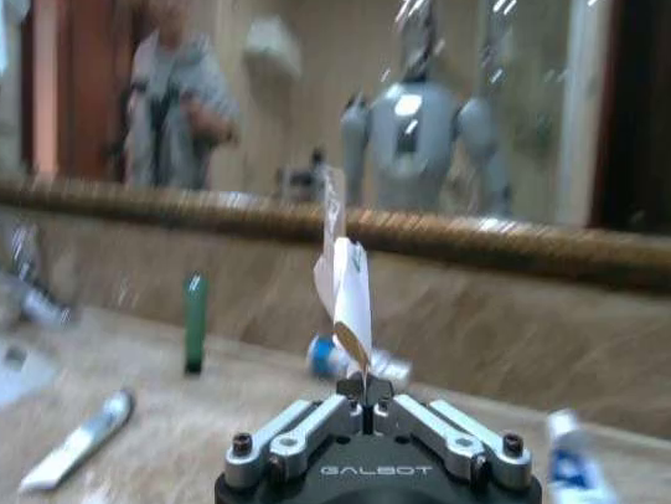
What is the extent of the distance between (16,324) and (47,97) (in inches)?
85.75

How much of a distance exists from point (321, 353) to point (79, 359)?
0.33 meters

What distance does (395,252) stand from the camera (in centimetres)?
55.5

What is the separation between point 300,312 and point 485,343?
26.2 centimetres

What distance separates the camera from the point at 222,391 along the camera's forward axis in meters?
0.50

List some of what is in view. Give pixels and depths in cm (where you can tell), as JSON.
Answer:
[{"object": "blue-and-white tube", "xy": [324, 356], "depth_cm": 54.6}, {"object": "little green tube", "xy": [195, 323], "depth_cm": 52.5}, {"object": "white mini tube", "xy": [76, 440], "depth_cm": 35.7}, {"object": "flat white sachet", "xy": [346, 286]}]

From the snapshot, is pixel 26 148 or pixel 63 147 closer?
pixel 26 148

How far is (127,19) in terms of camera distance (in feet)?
7.33

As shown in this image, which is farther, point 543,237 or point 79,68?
point 79,68

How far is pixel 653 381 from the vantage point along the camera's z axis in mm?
458

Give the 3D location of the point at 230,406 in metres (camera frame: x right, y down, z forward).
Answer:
(-0.120, 0.132, 0.462)

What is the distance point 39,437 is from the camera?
381 mm

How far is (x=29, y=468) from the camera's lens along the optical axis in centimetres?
33.7

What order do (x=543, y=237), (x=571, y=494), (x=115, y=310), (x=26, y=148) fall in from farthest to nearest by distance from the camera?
(x=26, y=148) > (x=115, y=310) > (x=543, y=237) > (x=571, y=494)

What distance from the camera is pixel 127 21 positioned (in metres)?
2.23

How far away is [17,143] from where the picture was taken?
5.363 feet

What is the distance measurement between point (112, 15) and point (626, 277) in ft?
8.55

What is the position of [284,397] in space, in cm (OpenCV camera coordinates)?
(-6.2, 13.4, 49.5)
